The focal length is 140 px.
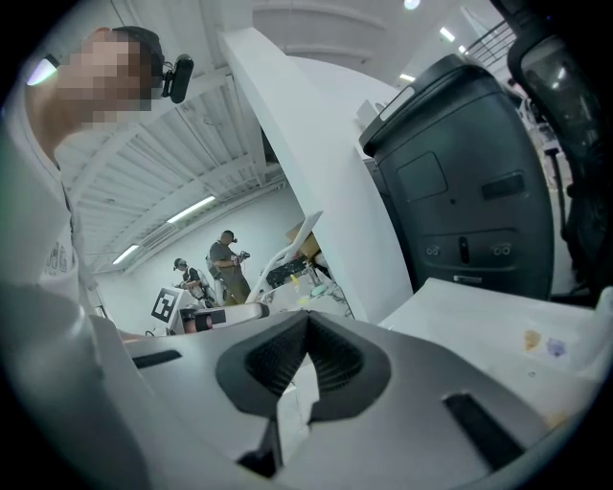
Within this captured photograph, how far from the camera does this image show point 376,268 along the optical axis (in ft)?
1.540

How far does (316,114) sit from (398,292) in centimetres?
74.3

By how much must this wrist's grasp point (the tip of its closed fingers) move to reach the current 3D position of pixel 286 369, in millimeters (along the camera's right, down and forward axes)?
(-6, 32, -29)

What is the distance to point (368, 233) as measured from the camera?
1.516 feet

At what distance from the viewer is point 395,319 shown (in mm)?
314

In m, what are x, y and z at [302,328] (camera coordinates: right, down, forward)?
(-0.003, 0.061, 0.093)

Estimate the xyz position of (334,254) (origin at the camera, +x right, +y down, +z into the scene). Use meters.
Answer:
(0.097, 0.039, 0.487)

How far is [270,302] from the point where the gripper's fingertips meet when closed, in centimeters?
97.6

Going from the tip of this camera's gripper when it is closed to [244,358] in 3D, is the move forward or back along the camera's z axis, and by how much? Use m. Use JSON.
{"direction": "back", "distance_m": 0.056}

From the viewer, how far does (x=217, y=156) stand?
216.7 cm

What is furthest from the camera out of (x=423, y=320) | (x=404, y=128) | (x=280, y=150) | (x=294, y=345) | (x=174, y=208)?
(x=174, y=208)

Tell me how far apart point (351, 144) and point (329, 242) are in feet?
1.202

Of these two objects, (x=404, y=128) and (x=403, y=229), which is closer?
(x=404, y=128)

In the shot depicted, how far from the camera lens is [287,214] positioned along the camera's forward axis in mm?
3711

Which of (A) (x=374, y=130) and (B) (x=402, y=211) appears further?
(B) (x=402, y=211)

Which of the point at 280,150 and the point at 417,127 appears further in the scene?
the point at 280,150

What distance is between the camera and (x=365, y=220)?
460 mm

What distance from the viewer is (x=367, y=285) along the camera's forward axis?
1.519 feet

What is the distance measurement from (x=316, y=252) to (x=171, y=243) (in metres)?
4.240

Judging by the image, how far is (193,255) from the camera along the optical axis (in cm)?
332.7

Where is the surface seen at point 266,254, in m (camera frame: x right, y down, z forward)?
(-1.005, 0.291, 3.596)

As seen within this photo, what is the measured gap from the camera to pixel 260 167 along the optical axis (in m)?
2.786

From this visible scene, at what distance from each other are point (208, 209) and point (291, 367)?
4457mm

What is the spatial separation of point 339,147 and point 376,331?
1.766 ft

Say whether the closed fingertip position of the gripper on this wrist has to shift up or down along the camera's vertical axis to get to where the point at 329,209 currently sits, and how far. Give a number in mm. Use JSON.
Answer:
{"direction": "up", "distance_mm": 157}

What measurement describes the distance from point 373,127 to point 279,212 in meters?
3.488

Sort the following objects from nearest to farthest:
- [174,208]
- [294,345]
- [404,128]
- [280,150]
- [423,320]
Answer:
[294,345], [423,320], [404,128], [280,150], [174,208]
